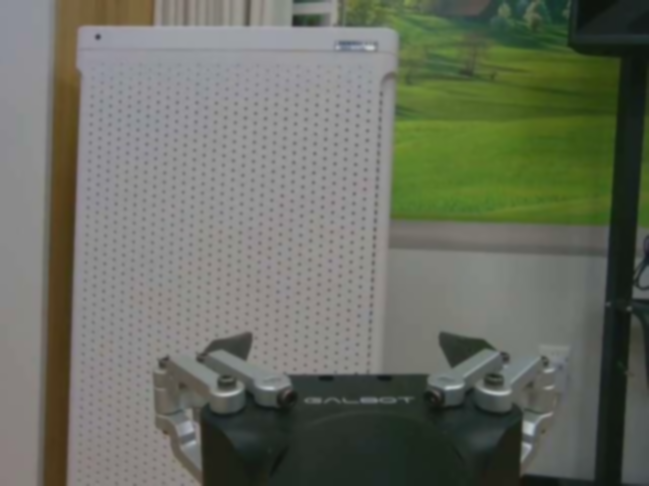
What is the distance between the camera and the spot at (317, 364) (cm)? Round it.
66 cm
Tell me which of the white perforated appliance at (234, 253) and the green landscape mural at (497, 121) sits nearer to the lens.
the white perforated appliance
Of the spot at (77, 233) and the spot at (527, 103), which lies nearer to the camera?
the spot at (77, 233)
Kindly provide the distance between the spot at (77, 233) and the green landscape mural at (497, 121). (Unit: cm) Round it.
105 cm
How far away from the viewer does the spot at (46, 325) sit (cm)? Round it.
73 cm
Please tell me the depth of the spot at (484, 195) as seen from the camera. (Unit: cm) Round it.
112 cm
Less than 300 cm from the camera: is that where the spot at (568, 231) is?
yes
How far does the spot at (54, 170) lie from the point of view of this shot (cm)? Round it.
73 cm
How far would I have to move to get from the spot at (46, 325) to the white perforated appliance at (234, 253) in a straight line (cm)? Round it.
39 cm
